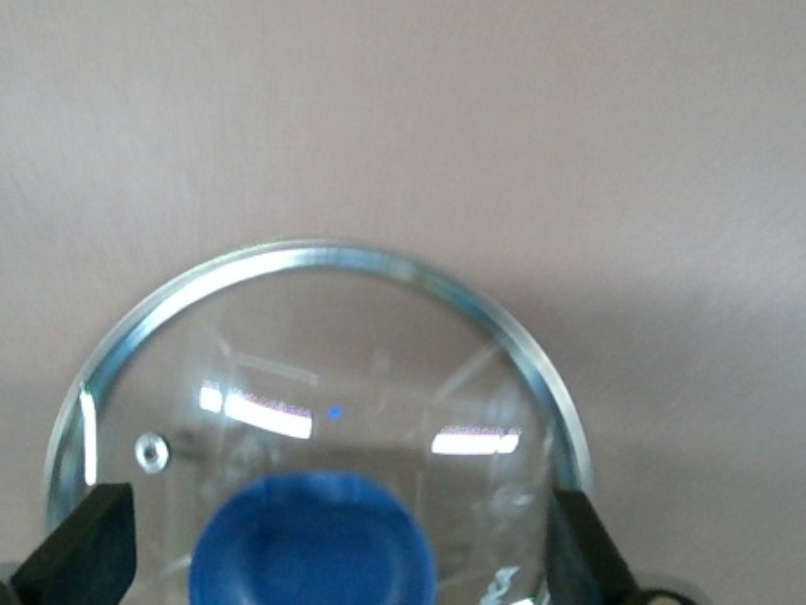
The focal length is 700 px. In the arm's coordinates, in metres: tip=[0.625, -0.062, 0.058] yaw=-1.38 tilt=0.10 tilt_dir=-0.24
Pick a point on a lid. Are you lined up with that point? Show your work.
Lid: at (341, 439)
Spot straight below the gripper: (343, 509)
Error right in the image: about -0.002 m
Error up in the image: about 0.006 m
Image right, in the arm's axes = (cos(yaw), sin(yaw)) = (cos(-1.38), sin(-1.38)) = (0.190, -0.982)
Image up, in the arm's axes = (-sin(yaw), cos(yaw)) = (0.982, 0.190)
Move = error right * image right + error up * image up = -0.002 * (0.190, -0.982) + 0.006 * (0.982, 0.190) = (0.006, 0.003) m
Target = tip + move = (0.625, -0.062) + (0.006, 0.003) = (0.631, -0.059) m
Length of the move = sqrt(0.006^2 + 0.003^2) = 0.007 m
Lined up (within 0.02 m)? 0.007 < 0.02, so yes
